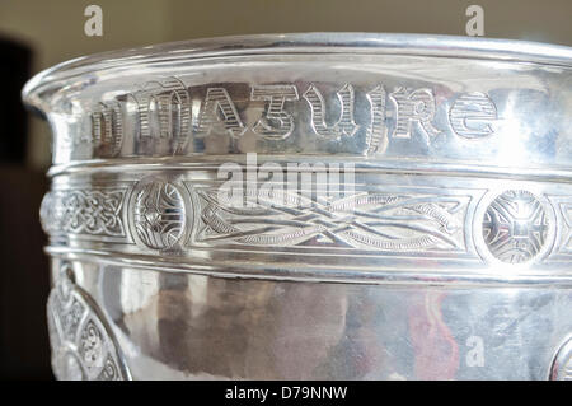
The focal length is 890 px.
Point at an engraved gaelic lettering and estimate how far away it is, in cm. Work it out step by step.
Position in the image: (276, 116)
Opposite edges: (89, 116), (493, 112)
Span in the image = sqrt((493 - 89)^2 + (116 - 112)^2) = 404 px
Actual span ≈ 18.9 cm
Distance = focal length * actual span / span in the image = 890 * 18.9 / 404 = 41.6 cm
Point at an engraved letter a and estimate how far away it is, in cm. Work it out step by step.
Position in the image: (219, 115)
Opposite edges: (209, 89), (231, 136)
Span in the image = sqrt((231 - 209)^2 + (136 - 89)^2) = 52 px
Actual span ≈ 2.5 cm
Distance = focal length * actual span / span in the image = 890 * 2.5 / 52 = 42.8 cm
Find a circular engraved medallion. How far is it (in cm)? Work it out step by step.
Position in the image: (515, 227)
Opposite edges: (510, 262), (520, 191)
Span in the image = sqrt((520 - 510)^2 + (262 - 191)^2) = 72 px
Actual span ≈ 3.3 cm
Distance = focal length * actual span / span in the image = 890 * 3.3 / 72 = 40.8 cm
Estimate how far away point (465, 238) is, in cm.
41.1
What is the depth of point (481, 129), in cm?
41.2
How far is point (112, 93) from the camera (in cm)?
44.7
